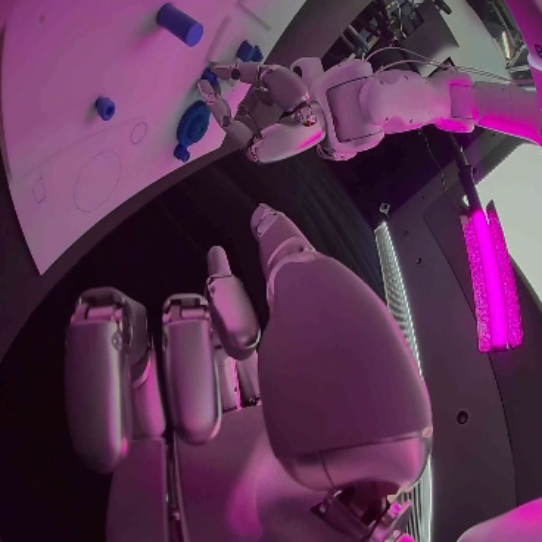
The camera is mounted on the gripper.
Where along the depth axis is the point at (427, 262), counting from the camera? 6.4 feet
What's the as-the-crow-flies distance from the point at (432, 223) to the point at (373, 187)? 3.5 feet
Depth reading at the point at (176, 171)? 1.1 feet
